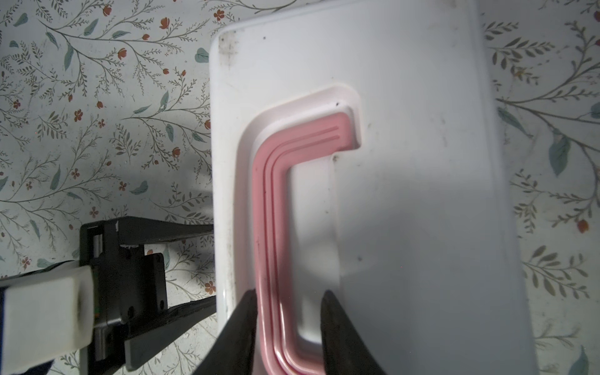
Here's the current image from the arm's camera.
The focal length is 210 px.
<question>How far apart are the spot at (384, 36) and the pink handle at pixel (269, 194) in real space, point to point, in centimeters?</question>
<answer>9 cm</answer>
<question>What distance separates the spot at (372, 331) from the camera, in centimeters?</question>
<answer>9 cm</answer>
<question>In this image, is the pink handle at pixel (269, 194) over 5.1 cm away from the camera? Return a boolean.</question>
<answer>true</answer>
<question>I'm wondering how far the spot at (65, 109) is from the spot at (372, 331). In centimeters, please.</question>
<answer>45 cm</answer>
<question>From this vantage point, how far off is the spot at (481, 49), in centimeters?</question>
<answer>9 cm</answer>
